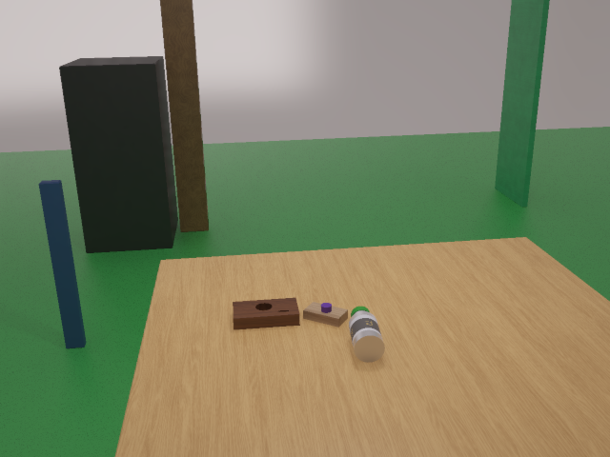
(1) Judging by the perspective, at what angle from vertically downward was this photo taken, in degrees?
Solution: 70
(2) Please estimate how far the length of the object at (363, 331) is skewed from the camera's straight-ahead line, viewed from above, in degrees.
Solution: 2
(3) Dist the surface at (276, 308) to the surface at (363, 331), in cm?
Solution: 17.3
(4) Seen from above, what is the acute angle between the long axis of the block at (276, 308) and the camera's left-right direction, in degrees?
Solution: 7
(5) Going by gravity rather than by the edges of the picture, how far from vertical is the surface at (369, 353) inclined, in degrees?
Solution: 0
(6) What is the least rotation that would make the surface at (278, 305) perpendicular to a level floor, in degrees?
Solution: 90
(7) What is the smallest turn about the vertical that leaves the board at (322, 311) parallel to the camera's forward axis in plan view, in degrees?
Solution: 61
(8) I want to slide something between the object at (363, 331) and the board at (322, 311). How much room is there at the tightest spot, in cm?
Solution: 1.7
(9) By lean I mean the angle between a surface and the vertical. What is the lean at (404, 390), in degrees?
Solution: 90
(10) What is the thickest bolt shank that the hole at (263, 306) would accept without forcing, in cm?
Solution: 2.7
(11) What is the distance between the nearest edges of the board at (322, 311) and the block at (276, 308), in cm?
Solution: 0.8
